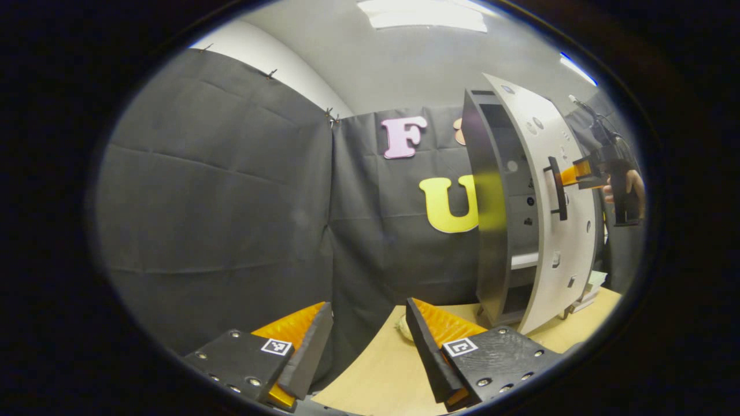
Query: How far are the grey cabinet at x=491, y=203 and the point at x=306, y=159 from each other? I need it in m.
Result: 0.922m
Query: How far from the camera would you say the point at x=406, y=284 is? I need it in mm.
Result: 901mm
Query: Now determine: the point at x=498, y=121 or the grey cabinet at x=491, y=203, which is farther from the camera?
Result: the point at x=498, y=121
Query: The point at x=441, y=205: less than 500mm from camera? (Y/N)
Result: N
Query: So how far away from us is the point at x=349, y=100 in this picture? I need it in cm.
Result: 226.9cm
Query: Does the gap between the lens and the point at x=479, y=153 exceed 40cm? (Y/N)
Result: Y
